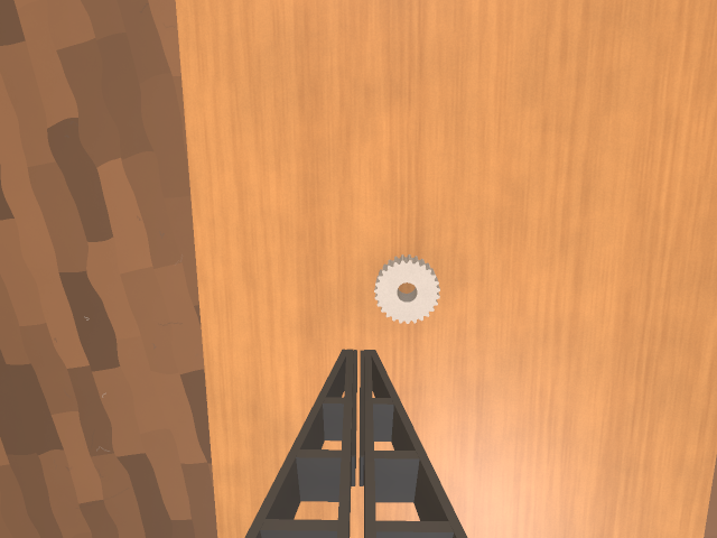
The camera depth at the gear at column 409, row 300 is 8.5 inches.
The distance between the lens and the spot at column 695, row 482 is 9.3 inches.
The camera is separated from the spot at column 639, row 235 by 8.5 inches.
Out of the spot at column 518, row 1 and the spot at column 469, row 436, the one further from the camera is the spot at column 469, row 436.
